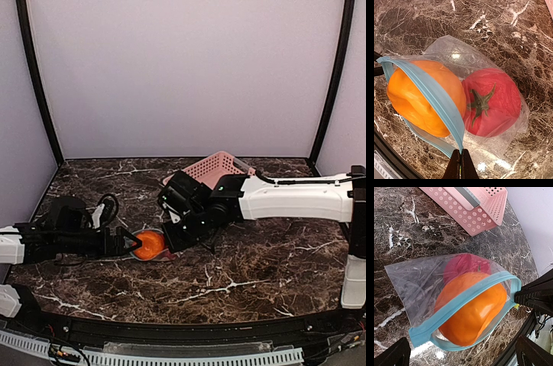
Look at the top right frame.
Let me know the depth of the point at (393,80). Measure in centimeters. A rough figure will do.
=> Somewhere near 9 cm.
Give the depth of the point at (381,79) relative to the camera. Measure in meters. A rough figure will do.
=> It's 0.25 m away.
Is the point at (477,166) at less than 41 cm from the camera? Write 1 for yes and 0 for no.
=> 1
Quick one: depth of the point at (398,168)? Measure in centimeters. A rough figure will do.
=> 24 cm, roughly.
